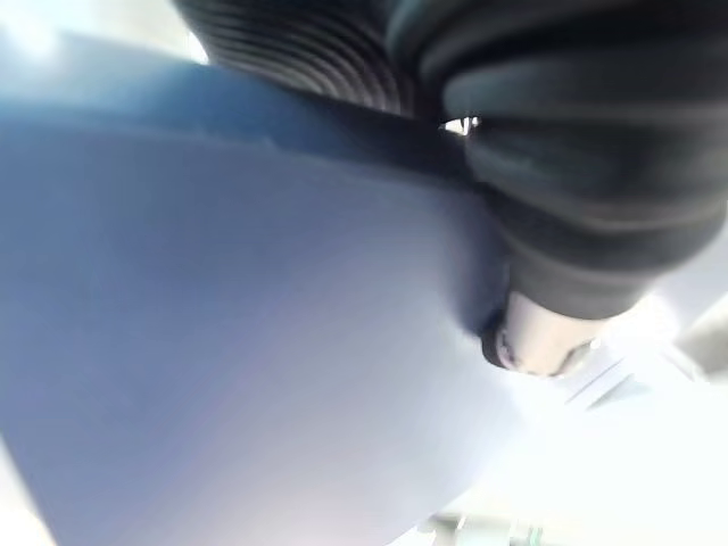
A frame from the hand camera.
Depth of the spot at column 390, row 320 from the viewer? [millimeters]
The range from the camera to the spot at column 390, row 320 is 77 millimeters.
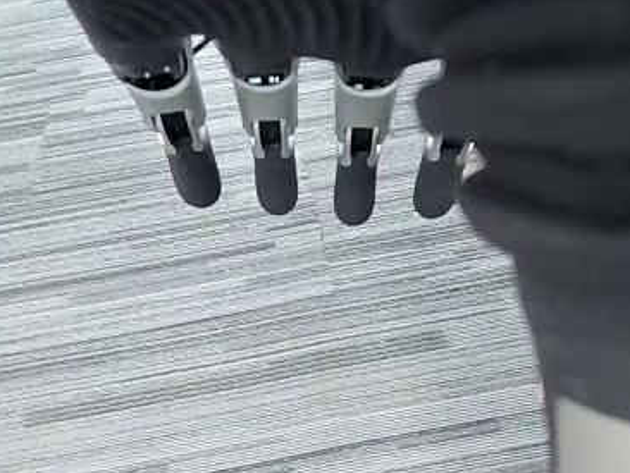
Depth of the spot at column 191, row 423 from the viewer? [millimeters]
The range from the camera to the spot at column 191, row 423 is 523 millimeters.
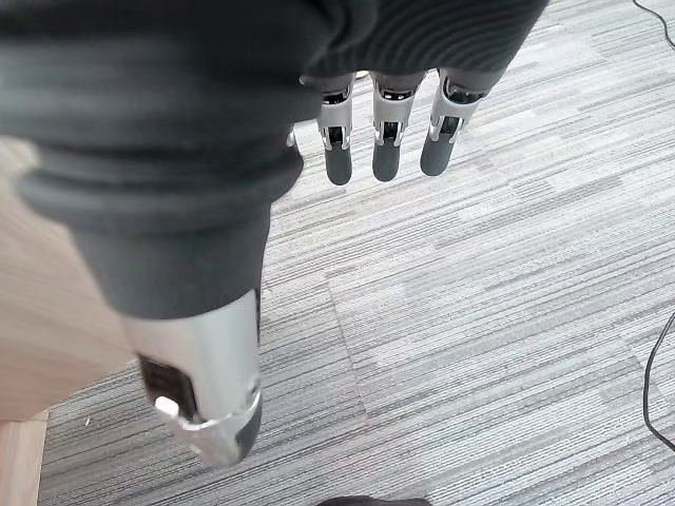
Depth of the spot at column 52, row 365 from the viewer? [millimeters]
The range from the camera to the spot at column 52, row 365 is 510 millimeters.
